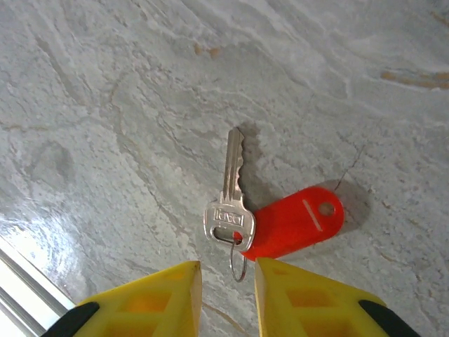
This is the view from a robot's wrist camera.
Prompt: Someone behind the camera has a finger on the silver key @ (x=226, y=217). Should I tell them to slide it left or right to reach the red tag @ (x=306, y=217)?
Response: right

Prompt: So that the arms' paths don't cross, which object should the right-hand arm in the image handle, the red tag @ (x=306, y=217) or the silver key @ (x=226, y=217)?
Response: the red tag

